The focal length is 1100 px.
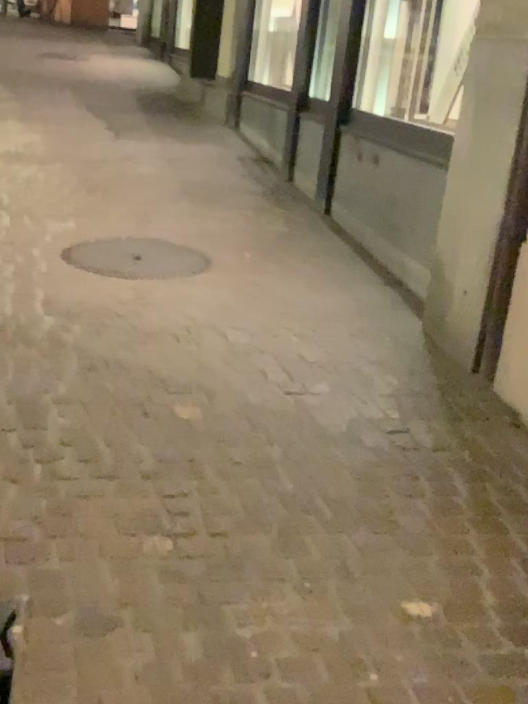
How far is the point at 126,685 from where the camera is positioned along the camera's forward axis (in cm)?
212

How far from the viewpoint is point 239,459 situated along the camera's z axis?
125 inches

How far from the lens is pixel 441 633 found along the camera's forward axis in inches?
94.0

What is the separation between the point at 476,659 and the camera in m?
2.30

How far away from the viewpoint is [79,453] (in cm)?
311

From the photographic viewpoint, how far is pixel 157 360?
3.86 meters

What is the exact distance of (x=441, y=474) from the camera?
10.4 ft

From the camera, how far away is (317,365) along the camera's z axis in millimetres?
3966

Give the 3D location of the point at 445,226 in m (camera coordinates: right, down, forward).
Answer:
(0.70, -0.48, 4.36)

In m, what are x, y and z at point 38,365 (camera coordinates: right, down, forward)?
(-0.76, 0.05, 3.71)

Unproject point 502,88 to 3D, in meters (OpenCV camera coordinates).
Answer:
(0.84, -0.92, 4.02)

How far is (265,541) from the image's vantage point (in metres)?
2.73

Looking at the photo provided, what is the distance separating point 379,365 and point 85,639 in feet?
6.58
